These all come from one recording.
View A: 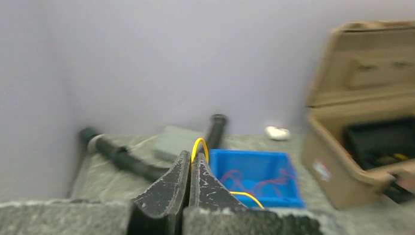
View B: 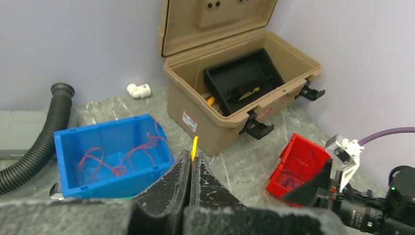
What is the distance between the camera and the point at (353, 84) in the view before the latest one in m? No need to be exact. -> ~0.74 meters
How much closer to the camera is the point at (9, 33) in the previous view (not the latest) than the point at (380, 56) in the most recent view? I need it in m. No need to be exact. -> 0.22 meters
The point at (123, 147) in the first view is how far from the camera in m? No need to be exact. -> ~0.74 meters
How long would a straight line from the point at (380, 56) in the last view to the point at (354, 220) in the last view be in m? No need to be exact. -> ~0.52 meters
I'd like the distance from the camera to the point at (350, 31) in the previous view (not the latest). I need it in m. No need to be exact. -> ~0.60 meters
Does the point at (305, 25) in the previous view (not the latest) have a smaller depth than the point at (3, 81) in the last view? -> no
